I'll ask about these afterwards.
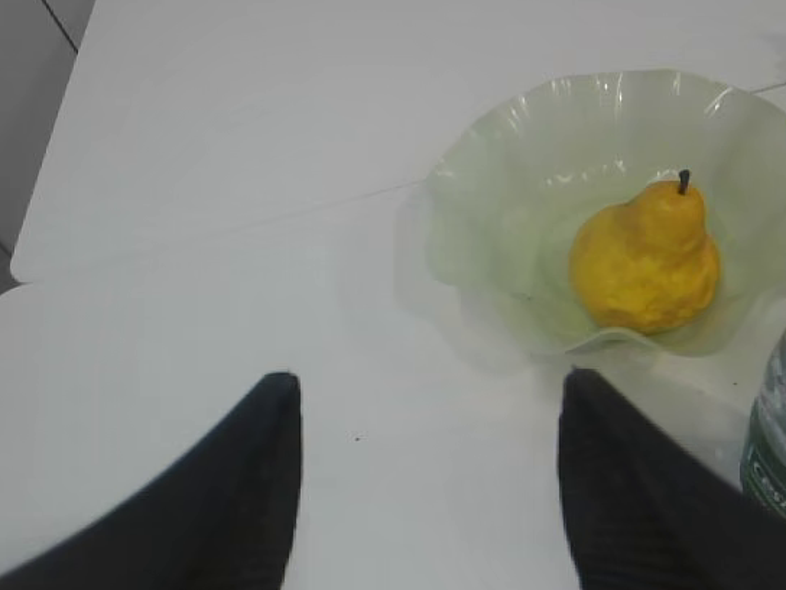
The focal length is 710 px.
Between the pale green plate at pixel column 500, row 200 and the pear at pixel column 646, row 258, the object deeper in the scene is the pale green plate.
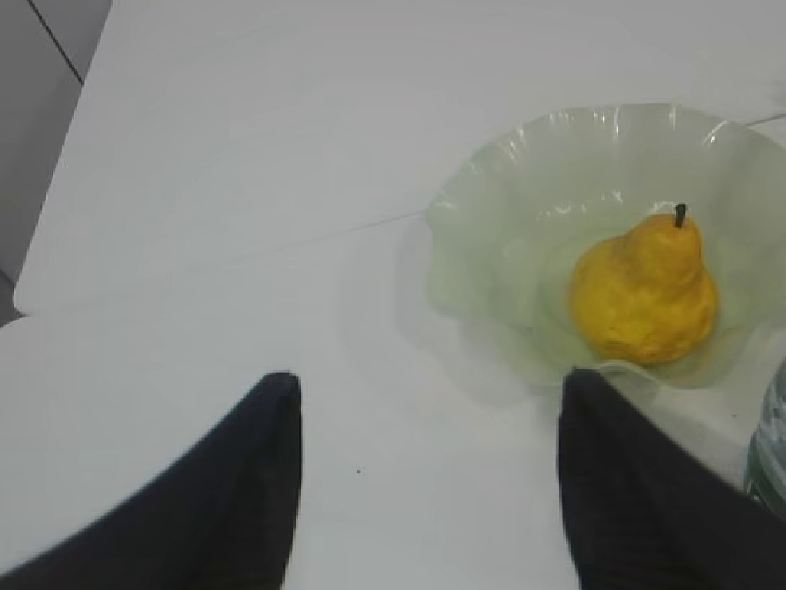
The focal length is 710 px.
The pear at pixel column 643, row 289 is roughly 0.071 meters across.
